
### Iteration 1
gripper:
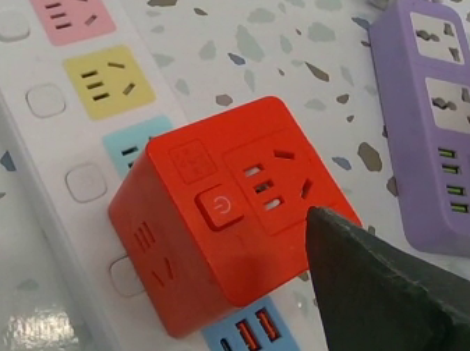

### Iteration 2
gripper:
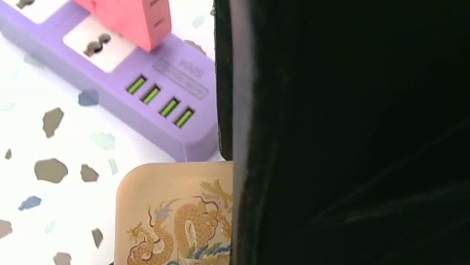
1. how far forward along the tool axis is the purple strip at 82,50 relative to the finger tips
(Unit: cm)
10.7 centimetres
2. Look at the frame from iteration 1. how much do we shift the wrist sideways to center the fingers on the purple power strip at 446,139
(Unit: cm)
15.7 centimetres right
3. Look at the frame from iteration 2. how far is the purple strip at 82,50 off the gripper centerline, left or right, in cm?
8.1 centimetres left
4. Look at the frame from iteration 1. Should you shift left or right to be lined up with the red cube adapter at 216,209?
Right
